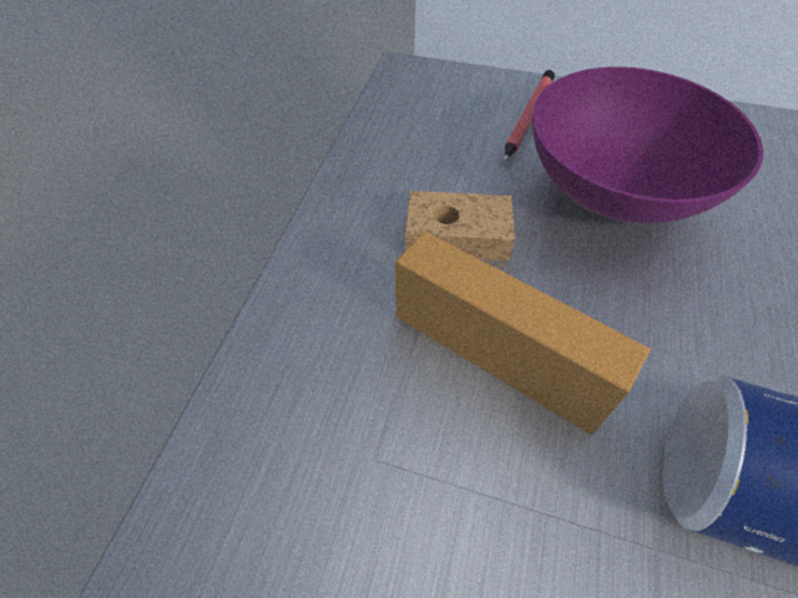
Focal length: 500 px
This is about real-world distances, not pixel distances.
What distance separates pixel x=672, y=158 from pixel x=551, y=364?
0.252 metres.

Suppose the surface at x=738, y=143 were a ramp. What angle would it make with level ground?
72°.

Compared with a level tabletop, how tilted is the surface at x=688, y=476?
90°.

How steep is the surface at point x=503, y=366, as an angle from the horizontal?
90°.

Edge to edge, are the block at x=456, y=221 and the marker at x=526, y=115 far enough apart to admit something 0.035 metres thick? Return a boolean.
True

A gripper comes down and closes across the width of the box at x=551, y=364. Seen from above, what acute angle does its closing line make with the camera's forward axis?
36°.

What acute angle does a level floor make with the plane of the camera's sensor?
36°.

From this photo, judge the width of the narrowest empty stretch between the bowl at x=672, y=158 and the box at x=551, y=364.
0.100 metres.

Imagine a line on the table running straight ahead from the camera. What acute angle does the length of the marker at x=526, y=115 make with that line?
25°.

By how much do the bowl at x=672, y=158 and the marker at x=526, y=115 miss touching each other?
0.025 metres.

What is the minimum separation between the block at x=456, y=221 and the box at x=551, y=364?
0.029 metres.

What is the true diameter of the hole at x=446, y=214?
0.018 metres.

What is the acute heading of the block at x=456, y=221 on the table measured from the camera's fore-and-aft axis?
85°.

